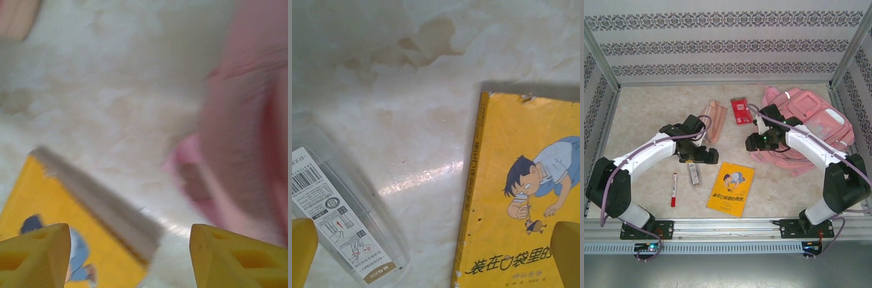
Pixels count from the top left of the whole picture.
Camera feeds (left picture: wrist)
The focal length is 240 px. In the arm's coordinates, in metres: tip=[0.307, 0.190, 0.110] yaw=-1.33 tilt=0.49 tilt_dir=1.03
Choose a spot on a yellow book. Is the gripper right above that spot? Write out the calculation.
Yellow book: pixel (51, 210)
Where the gripper would land: (173, 178)
Gap right in the picture ≈ -0.106 m
Gap up in the picture ≈ -0.035 m
Picture right, in the arm's axes = (cos(yaw), sin(yaw)) = (cos(-1.33), sin(-1.33)) = (0.238, -0.971)
Picture up, in the arm's axes = (-sin(yaw), cos(yaw)) = (0.971, 0.238)
Move = gap right × picture right + gap up × picture up = -0.106 × (0.238, -0.971) + (-0.035) × (0.971, 0.238) = (-0.059, 0.095) m
Goal = tip + move = (0.307, 0.190) + (-0.059, 0.095) = (0.248, 0.285) m
Length of the move = √((-0.059)² + 0.095²) = 0.112 m
Lined up (within 0.02 m)? 0.112 ≥ 0.02, so no
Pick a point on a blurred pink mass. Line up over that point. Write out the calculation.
Blurred pink mass: pixel (264, 119)
Where the gripper would land: (173, 178)
Gap right in the picture ≈ 0.051 m
Gap up in the picture ≈ 0.045 m
Picture right, in the arm's axes = (cos(yaw), sin(yaw)) = (cos(-1.33), sin(-1.33)) = (0.238, -0.971)
Picture up, in the arm's axes = (-sin(yaw), cos(yaw)) = (0.971, 0.238)
Move = gap right × picture right + gap up × picture up = 0.051 × (0.238, -0.971) + 0.045 × (0.971, 0.238) = (0.056, -0.039) m
Goal = tip + move = (0.307, 0.190) + (0.056, -0.039) = (0.363, 0.151) m
Length of the move = √(0.056² + (-0.039)²) = 0.068 m
Lined up already (within 0.02 m)? 0.068 ≥ 0.02, so no
